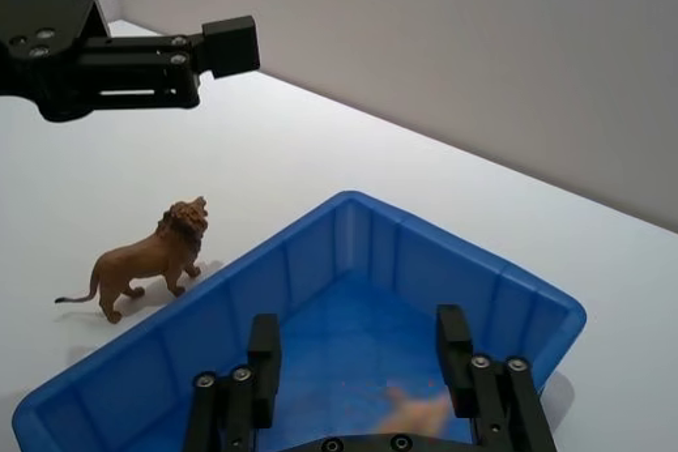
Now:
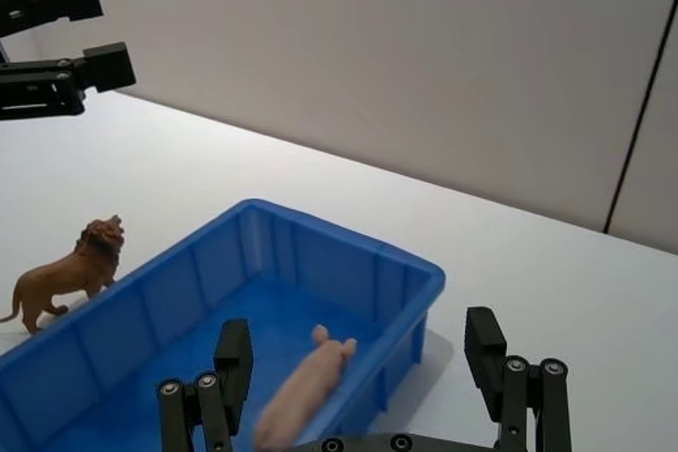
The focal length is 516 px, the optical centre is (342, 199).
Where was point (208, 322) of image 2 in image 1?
[294, 324]
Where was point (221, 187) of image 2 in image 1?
[305, 165]
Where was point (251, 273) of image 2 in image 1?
[340, 271]
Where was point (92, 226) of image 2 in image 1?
[175, 208]
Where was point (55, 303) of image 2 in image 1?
[132, 286]
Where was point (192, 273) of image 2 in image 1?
[282, 272]
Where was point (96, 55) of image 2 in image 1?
[217, 32]
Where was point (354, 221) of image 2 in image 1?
[453, 218]
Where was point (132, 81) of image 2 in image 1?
[256, 65]
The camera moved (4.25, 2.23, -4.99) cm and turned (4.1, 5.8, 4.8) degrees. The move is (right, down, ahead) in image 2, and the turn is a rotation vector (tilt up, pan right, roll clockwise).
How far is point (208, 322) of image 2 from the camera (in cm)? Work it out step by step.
Match in image 1: (294, 324)
Lens distortion: small
With the camera's turn undone = (294, 324) rotated by (-4.1, -5.8, -4.8) degrees = (252, 372)
Parallax in y = 372 - 322 = 50 px
Pixels from centre = 372 - 199 = 173 px
Depth = (focal length * move down - pixels from centre * move ahead) / parallax = (516 * 2.23 - 173 * (-4.99)) / 50 = (1150.68 - (-863.27)) / 50 = 2013.95 / 50 = 40.3 cm
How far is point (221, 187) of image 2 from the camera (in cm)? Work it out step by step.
Match in image 1: (305, 165)
Lens distortion: small
With the camera's turn undone = (305, 165) rotated by (-4.1, -5.8, -4.8) degrees = (251, 207)
Parallax in x = 251 - 221 = 30 px
Pixels from centre = 251 - 342 = -91 px
Depth = (focal length * move right - pixels from centre * move ahead) / parallax = (516 * 4.25 - (-91) * (-4.99)) / 30 = (2193 - 454.09) / 30 = 1738.91 / 30 = 58.0 cm
